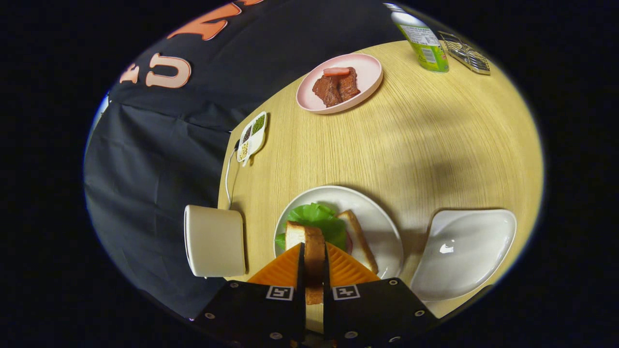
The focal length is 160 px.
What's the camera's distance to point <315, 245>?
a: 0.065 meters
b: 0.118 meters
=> b
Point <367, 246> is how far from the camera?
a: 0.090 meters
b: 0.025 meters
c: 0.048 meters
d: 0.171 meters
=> d
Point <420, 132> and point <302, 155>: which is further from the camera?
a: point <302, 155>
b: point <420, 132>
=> a
